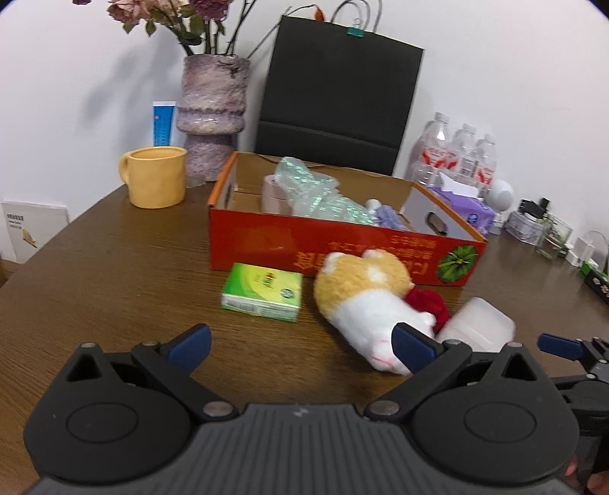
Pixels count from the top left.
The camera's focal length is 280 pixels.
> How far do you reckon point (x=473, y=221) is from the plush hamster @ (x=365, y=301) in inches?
16.8 in
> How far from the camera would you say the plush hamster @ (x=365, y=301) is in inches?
8.2 in
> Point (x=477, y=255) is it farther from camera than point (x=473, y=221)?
no
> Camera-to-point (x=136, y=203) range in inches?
14.7 in
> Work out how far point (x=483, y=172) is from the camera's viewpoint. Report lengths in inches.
21.6 in
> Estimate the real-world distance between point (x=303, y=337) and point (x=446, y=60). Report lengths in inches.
25.4 in
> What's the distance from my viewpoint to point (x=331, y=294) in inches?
8.9 in
